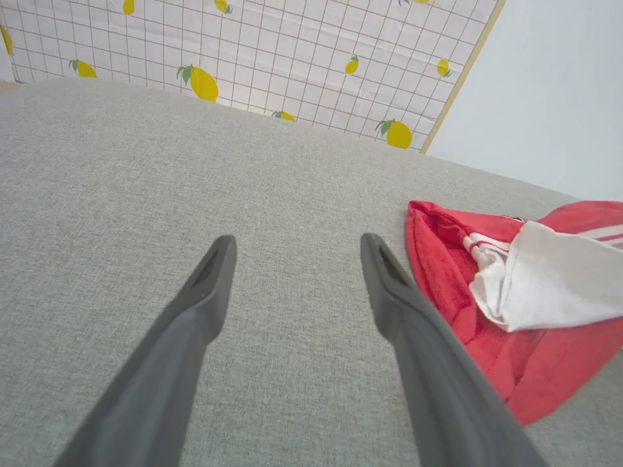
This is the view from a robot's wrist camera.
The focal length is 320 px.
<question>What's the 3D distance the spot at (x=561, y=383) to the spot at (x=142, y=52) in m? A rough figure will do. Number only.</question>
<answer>1.03</answer>
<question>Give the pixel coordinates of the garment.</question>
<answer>(x=520, y=363)</answer>
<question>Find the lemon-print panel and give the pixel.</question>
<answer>(x=260, y=51)</answer>
